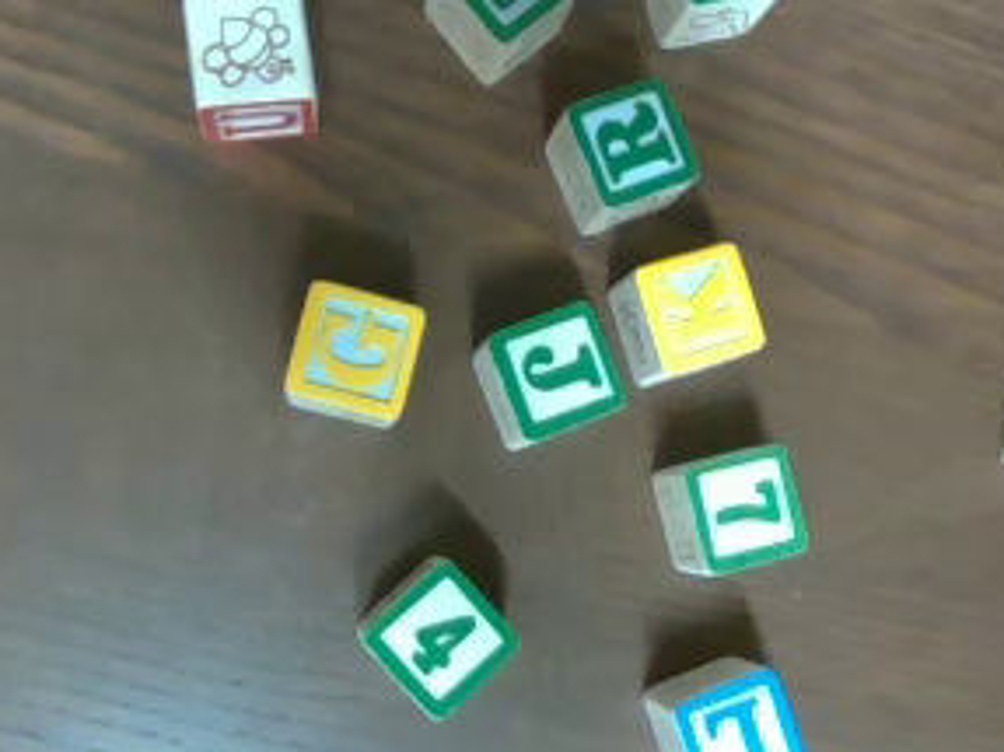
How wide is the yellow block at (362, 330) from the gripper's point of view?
approx. 2.9cm
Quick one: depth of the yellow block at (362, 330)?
approx. 28.7cm
